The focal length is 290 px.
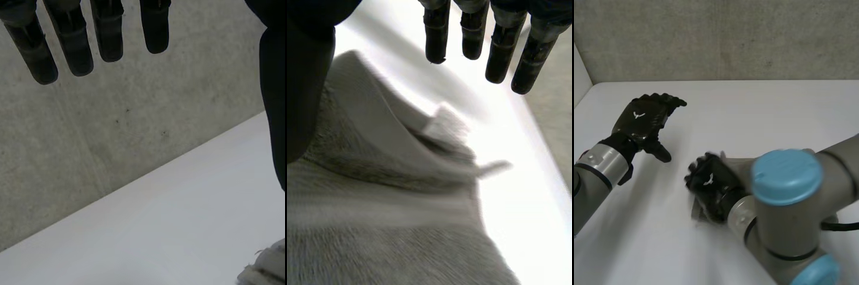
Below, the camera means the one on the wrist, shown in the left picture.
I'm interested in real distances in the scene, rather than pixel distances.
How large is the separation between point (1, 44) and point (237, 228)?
1.838 feet

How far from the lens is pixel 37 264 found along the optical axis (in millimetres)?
470

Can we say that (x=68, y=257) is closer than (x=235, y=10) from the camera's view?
Yes

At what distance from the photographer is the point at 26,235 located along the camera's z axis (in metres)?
0.61

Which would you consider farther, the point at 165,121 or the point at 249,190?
the point at 165,121

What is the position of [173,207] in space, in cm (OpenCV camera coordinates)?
(5.4, 11.4, 49.7)

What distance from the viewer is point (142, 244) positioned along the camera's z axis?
0.42 m

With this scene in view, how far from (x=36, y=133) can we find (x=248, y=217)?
455 mm

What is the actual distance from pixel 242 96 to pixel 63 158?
0.58 metres

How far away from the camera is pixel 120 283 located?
1.154 ft

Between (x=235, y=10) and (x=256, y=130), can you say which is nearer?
(x=256, y=130)

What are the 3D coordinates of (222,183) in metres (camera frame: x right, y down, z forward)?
(0.147, 0.076, 0.515)

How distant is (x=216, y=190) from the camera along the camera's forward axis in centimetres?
50.2

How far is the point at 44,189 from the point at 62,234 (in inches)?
4.61

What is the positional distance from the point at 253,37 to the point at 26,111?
736 mm

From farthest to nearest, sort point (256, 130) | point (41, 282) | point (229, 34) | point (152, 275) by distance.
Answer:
point (229, 34), point (256, 130), point (41, 282), point (152, 275)

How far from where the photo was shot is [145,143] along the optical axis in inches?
29.00

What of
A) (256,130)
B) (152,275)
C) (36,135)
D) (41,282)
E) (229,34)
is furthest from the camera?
(229,34)

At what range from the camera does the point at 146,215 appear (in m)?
0.50

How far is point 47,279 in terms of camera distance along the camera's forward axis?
41.6 cm

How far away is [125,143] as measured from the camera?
28.02 inches

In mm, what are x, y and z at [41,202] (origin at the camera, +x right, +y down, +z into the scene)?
(-215, 128, 623)

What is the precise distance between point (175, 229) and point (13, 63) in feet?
1.52
